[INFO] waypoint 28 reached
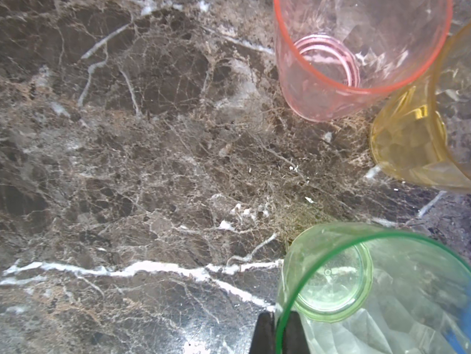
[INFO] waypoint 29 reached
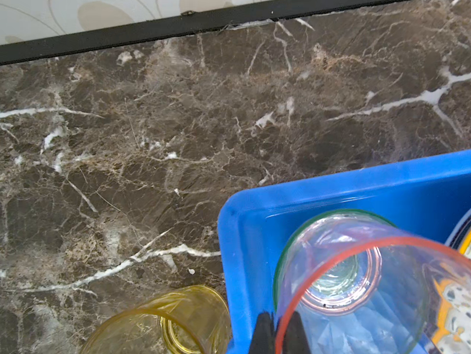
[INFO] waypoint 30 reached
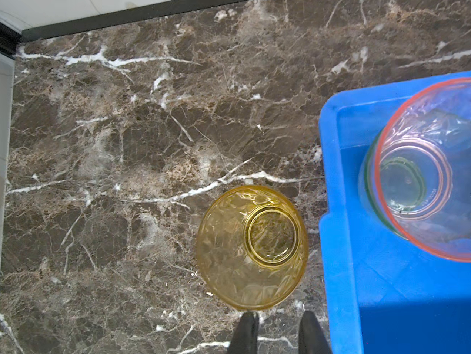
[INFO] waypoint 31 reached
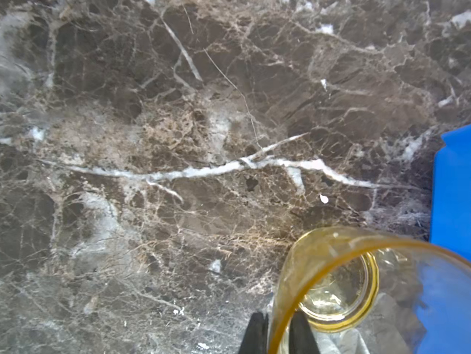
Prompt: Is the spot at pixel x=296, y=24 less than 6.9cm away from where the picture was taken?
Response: No.

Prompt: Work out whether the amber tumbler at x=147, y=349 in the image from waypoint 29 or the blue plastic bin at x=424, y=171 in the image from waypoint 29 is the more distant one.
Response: The amber tumbler.

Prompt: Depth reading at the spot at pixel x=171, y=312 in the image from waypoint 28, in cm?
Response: 20.1cm.

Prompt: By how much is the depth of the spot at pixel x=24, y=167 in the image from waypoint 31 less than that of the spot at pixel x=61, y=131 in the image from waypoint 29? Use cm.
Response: 10.4cm.

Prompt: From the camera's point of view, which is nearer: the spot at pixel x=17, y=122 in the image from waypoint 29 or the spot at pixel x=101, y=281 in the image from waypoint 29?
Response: The spot at pixel x=101, y=281 in the image from waypoint 29.

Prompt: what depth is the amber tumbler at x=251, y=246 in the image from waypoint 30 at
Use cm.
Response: 26.5cm.

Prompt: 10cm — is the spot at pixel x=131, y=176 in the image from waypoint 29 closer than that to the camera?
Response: No.

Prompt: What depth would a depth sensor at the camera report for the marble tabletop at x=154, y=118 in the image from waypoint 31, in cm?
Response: 17.5cm.

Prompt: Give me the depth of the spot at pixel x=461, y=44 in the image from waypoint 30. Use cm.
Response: 22.4cm.

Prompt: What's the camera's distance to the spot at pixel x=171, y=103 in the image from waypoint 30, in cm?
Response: 32.4cm.

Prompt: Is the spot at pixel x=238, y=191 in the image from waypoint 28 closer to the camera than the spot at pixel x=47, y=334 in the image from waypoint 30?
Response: Yes.

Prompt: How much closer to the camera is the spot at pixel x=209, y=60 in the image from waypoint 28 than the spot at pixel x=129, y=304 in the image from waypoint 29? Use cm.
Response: 4.5cm.

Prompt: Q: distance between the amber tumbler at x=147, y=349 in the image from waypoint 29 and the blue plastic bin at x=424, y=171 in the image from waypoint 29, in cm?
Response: 26.5cm.

